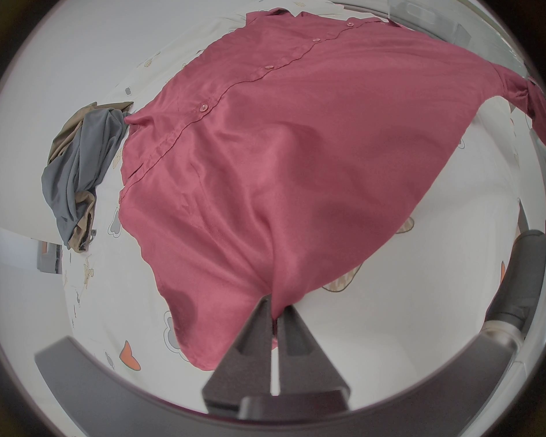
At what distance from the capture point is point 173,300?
0.104 m

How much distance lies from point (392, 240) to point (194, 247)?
14.2 centimetres

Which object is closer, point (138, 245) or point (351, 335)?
point (351, 335)

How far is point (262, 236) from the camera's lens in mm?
98

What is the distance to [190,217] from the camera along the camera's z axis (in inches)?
4.34

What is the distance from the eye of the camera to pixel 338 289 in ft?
0.275

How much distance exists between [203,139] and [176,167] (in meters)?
0.037

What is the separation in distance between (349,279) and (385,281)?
0.025 meters

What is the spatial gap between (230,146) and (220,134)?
0.064 feet

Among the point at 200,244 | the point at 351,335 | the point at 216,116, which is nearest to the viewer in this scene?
the point at 351,335

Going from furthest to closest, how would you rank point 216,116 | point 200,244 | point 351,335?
point 216,116, point 200,244, point 351,335

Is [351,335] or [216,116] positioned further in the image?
[216,116]

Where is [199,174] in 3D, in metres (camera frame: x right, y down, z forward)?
(-0.059, -0.036, 0.112)

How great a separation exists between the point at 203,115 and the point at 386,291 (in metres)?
0.228

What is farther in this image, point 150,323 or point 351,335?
point 150,323

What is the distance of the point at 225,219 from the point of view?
10.1 centimetres

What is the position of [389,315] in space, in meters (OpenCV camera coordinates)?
(0.077, 0.064, 0.071)

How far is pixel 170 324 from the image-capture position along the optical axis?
103 mm

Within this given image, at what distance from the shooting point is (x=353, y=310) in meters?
0.078

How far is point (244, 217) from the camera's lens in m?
0.100

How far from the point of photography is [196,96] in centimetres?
15.0

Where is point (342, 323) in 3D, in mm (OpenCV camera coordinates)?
(44, 67, 78)
